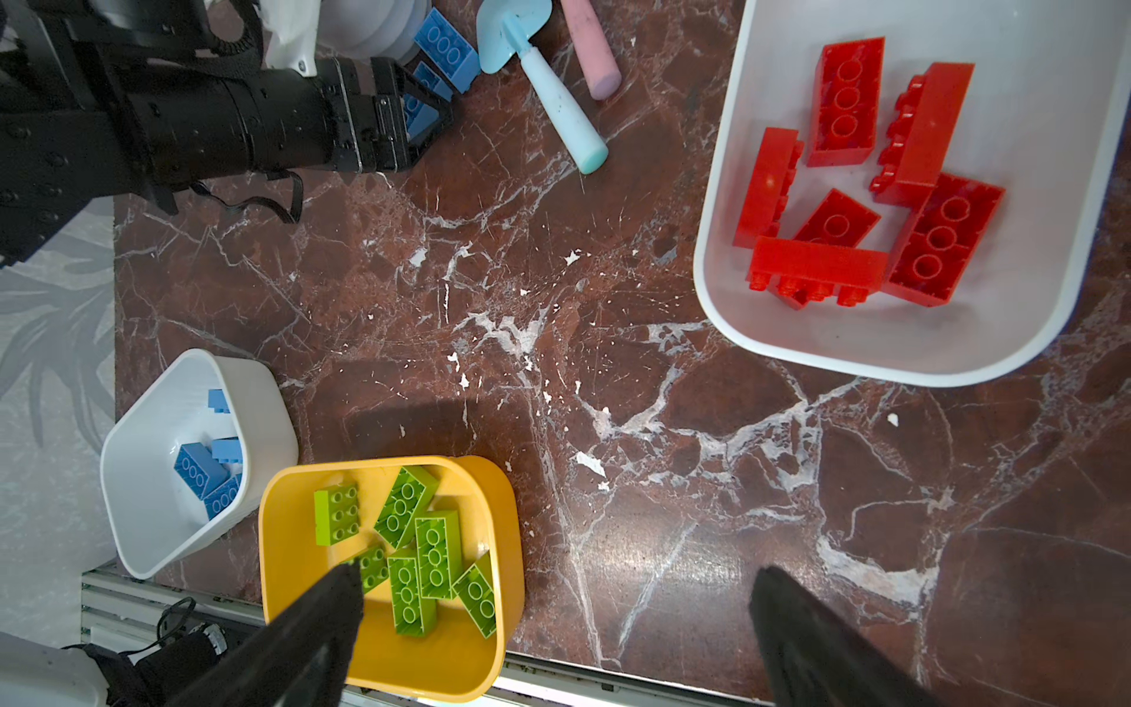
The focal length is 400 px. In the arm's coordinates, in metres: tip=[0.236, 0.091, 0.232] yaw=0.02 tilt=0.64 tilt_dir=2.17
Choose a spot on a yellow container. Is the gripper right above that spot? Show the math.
Yellow container: at (445, 666)
Going straight down, the gripper lands at: (658, 441)
Offset right in the image ≈ -0.160 m
Offset up in the image ≈ -0.164 m
Image right, in the arm's axes = (cos(yaw), sin(yaw)) = (cos(0.02), sin(0.02)) = (1.000, 0.020)
Image up, in the arm's axes = (-sin(yaw), cos(yaw)) = (-0.020, 1.000)
Move = offset right * image right + offset up * image up = -0.160 * (1.000, 0.020) + (-0.164) * (-0.020, 1.000) = (-0.157, -0.167) m
Target = tip + move = (0.236, 0.091) + (-0.157, -0.167) = (0.079, -0.076) m
Length of the move = sqrt((-0.157)^2 + (-0.167)^2) = 0.229 m
Lined up (within 0.02 m)? 0.229 >= 0.02, so no
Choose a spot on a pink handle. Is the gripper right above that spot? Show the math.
Pink handle: at (591, 45)
Going straight down, the gripper lands at: (658, 441)
Offset right in the image ≈ -0.040 m
Offset up in the image ≈ 0.283 m
Image right, in the arm's axes = (cos(yaw), sin(yaw)) = (cos(0.02), sin(0.02)) = (1.000, 0.020)
Image up, in the arm's axes = (-sin(yaw), cos(yaw)) = (-0.020, 1.000)
Move = offset right * image right + offset up * image up = -0.040 * (1.000, 0.020) + 0.283 * (-0.020, 1.000) = (-0.046, 0.282) m
Target = tip + move = (0.236, 0.091) + (-0.046, 0.282) = (0.190, 0.373) m
Length of the move = sqrt((-0.046)^2 + 0.282^2) = 0.286 m
Lined up (within 0.02 m)? 0.286 >= 0.02, so no
